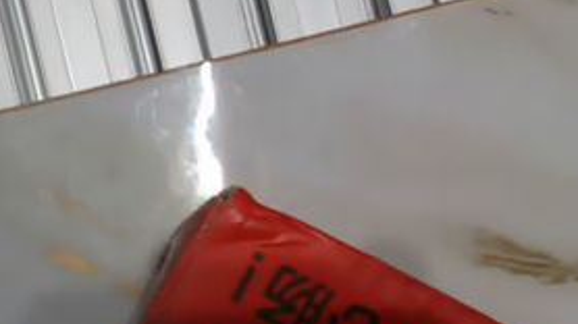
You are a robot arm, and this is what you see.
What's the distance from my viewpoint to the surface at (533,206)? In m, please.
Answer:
0.368 meters or so.
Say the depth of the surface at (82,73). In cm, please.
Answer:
Maybe 34.6 centimeters.
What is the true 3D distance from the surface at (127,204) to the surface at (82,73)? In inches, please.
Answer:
They're about 2.0 inches apart.
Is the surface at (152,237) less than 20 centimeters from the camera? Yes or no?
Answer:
no
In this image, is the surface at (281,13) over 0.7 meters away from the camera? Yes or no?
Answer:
no
